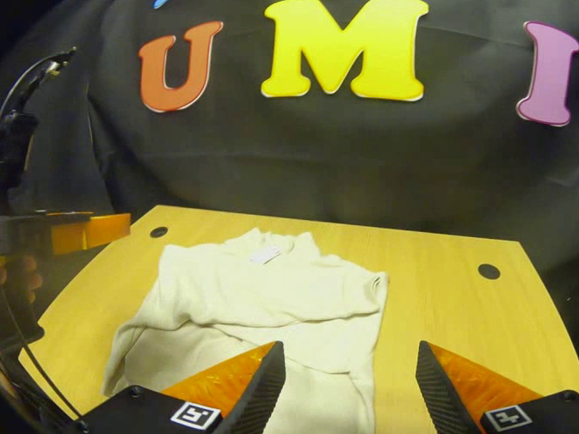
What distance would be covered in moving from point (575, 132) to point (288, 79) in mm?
702

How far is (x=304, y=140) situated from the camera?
0.654m

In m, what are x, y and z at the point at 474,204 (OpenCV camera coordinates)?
(0.453, -0.042, 0.577)

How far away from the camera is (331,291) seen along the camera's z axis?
1.620 ft

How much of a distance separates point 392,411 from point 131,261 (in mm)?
700

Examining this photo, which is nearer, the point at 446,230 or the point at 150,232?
the point at 446,230

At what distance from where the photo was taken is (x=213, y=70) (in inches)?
24.74

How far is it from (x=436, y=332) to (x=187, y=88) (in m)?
0.893

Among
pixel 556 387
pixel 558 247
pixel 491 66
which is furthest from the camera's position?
pixel 558 247

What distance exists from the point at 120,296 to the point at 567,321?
1.356 meters

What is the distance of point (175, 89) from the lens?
2.284 feet

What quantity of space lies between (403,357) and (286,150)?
578 mm

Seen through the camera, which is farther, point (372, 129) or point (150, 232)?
point (150, 232)

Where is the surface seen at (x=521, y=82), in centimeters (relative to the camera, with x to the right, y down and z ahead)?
(46.0, -35.0, 36.6)

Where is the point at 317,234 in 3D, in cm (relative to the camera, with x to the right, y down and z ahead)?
(7.0, 5.0, 71.1)

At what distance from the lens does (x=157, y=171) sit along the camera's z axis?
88.0 centimetres

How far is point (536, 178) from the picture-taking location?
464mm

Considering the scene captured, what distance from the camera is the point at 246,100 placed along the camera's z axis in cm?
64.8

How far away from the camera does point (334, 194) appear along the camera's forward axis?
71.1cm

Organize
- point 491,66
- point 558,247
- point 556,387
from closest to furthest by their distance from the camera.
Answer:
point 556,387 → point 491,66 → point 558,247

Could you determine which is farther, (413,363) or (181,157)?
(181,157)

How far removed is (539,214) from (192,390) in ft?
2.646

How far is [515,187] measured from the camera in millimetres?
504
